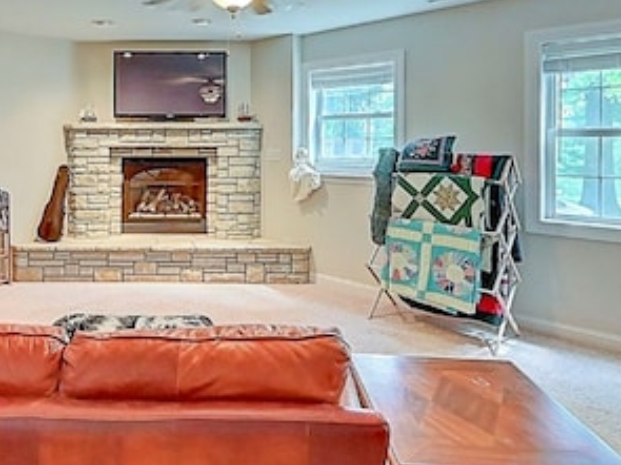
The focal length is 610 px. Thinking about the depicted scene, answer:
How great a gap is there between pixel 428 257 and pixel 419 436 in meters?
2.73

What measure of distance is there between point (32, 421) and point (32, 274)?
15.5 feet

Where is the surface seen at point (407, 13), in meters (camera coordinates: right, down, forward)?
(0.76, -1.80, 5.01)

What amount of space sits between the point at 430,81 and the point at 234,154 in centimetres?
206

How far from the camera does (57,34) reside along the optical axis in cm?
540

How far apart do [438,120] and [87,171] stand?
3.38 metres

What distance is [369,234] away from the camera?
5.50 m

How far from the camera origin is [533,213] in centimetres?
465

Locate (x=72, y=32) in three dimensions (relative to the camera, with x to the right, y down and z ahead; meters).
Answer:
(-2.23, -1.88, 5.32)

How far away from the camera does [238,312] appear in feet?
15.9

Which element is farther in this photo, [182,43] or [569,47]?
[182,43]

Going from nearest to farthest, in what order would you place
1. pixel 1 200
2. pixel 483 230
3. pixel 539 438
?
pixel 539 438
pixel 483 230
pixel 1 200

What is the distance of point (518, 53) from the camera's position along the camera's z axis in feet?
14.9

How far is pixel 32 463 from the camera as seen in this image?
119 centimetres

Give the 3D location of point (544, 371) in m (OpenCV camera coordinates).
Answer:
(1.30, 0.77, 3.94)

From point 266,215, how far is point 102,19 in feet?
8.15

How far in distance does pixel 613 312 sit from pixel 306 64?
319 centimetres

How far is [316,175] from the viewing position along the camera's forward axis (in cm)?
574

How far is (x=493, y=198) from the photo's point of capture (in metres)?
4.25

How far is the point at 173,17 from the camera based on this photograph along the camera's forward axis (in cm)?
481

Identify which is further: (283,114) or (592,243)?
(283,114)

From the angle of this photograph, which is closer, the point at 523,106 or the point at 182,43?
the point at 523,106

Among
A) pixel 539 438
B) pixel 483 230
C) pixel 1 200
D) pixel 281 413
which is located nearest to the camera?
pixel 281 413
